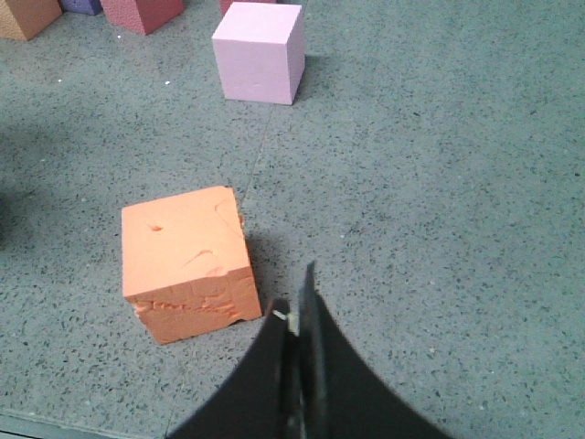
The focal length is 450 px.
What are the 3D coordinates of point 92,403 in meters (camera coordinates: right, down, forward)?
(-0.107, 0.106, 0.248)

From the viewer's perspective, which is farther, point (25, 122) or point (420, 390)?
point (25, 122)

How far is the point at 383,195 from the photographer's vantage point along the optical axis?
0.33m

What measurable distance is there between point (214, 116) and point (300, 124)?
0.08 meters

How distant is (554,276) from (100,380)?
10.88 inches

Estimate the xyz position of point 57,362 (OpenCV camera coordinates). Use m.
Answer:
(-0.135, 0.089, 0.264)

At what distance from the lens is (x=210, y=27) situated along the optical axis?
493mm

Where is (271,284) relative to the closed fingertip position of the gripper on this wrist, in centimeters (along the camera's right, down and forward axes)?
(-1.4, 1.7, 17.1)

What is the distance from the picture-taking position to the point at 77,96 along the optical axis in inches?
16.80

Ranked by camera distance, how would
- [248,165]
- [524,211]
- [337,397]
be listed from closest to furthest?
[337,397] < [524,211] < [248,165]

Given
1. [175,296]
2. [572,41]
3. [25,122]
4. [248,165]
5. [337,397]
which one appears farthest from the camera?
[572,41]

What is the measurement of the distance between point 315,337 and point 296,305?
0.18m

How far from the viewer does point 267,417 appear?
66 millimetres

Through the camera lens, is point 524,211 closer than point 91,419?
No

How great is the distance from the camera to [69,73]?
452mm

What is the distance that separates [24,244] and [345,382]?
31.4 cm

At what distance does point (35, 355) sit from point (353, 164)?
24.8 cm

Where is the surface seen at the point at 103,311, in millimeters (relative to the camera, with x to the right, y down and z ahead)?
(-116, 64, 283)

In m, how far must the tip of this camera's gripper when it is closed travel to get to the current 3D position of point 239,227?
0.13

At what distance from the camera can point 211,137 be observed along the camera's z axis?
0.38 meters

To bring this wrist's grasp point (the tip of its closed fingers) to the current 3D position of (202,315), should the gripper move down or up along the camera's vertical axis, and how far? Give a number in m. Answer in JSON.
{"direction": "down", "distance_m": 0.028}

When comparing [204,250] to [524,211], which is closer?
[204,250]

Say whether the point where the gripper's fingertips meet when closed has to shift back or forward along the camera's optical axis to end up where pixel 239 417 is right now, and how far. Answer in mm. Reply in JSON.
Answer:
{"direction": "back", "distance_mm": 51}

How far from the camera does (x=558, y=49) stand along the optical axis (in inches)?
16.92

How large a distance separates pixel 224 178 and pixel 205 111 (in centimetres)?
8.7

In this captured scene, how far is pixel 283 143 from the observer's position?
14.60 inches

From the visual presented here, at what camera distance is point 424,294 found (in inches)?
10.91
